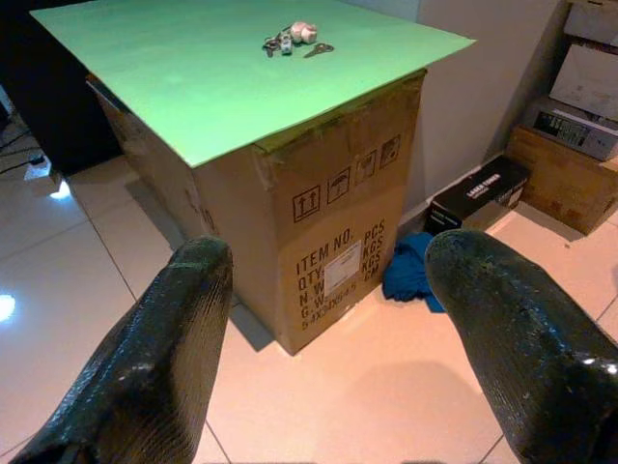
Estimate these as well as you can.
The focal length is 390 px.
Is it the point at 302,243 or the point at 481,247 that's farther from the camera?
the point at 302,243
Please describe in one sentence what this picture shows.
Two dark gripper fingers extend over a tiled floor towards a large cardboard box topped with a green sheet on which some keys rest, with further boxes and a blue cloth in the background.
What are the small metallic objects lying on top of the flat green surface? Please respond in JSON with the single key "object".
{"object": "keys"}
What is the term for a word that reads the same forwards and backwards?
A palindrome
Check whether the keys seen at 291,40 lies at a greater depth than the point at 302,14. Answer yes or no.
no
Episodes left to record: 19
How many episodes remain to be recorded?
19 episodes
